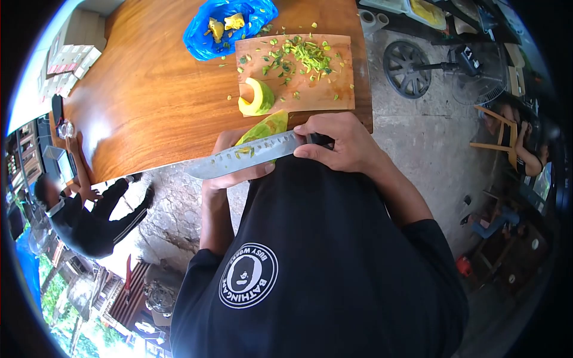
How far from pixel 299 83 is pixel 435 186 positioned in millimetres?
2011

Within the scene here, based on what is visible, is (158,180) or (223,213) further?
(158,180)

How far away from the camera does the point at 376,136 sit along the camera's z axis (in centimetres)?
135.5

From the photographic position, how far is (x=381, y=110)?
4.166ft

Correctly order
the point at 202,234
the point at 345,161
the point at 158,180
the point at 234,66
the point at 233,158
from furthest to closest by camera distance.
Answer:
the point at 158,180 > the point at 234,66 > the point at 202,234 > the point at 345,161 > the point at 233,158

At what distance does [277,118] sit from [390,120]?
4.620 feet

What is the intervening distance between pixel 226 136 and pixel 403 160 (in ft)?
5.516

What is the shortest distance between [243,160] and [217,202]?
0.416 ft

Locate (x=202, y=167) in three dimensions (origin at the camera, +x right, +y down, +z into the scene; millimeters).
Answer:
(-99, -12, 204)

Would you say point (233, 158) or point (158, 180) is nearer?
point (233, 158)

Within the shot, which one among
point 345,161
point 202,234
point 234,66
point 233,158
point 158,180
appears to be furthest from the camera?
point 158,180

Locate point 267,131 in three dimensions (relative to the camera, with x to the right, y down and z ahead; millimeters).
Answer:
(-26, -65, 253)

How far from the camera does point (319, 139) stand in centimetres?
27.0

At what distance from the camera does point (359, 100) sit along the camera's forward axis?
53.7cm

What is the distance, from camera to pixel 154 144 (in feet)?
1.976

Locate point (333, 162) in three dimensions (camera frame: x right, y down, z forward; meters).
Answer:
(0.065, -0.021, 0.249)

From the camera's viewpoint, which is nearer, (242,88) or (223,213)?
(223,213)

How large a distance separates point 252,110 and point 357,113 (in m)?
0.343

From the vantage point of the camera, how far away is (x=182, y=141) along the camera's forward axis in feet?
1.969

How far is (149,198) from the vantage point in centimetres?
164.8

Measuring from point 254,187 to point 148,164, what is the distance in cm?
61.4

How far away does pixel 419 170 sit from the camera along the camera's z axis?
4.887ft

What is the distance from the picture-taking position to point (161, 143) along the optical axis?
0.604 metres
